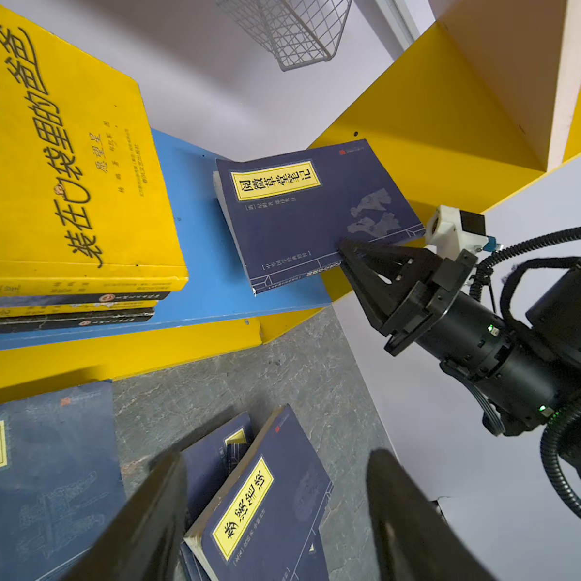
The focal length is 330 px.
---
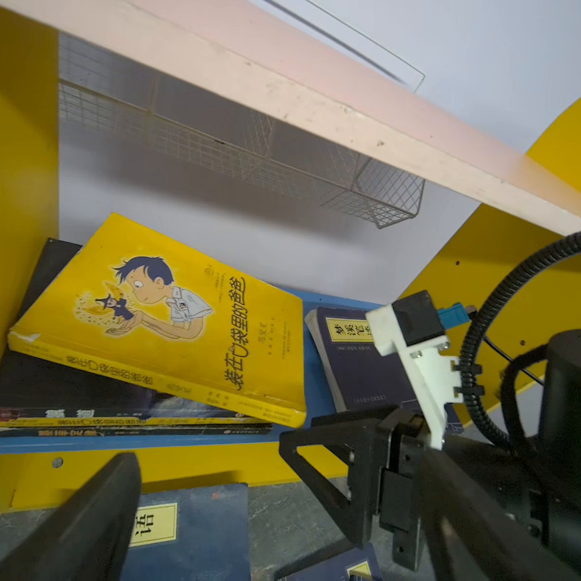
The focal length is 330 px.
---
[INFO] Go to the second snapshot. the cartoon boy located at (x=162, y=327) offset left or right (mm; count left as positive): +86
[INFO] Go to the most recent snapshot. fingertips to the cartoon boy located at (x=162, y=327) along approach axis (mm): 158
